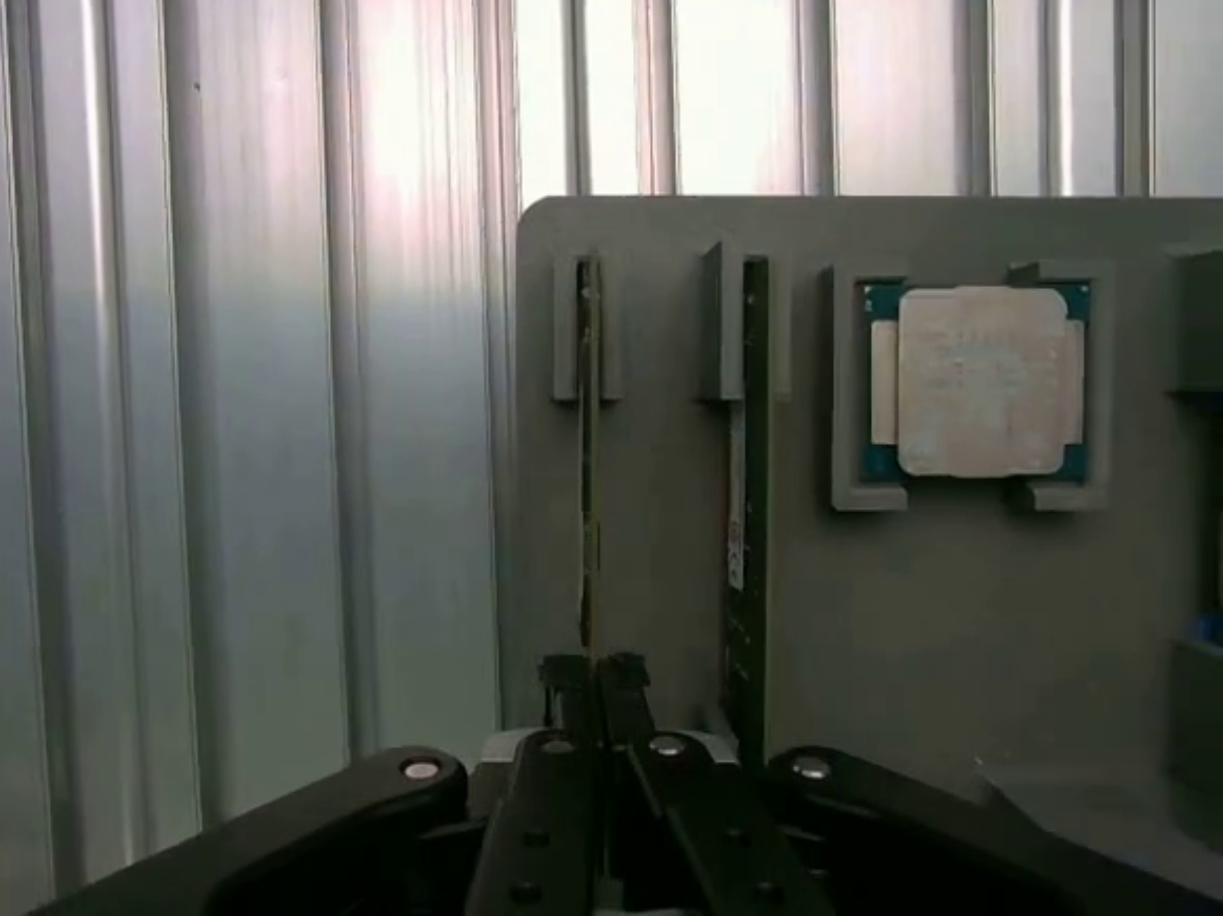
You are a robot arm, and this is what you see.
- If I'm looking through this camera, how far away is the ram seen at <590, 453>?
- About 19.4 centimetres.
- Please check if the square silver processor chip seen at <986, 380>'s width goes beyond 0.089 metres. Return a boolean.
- False
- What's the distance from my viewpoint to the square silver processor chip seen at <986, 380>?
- About 18.6 centimetres from the camera.
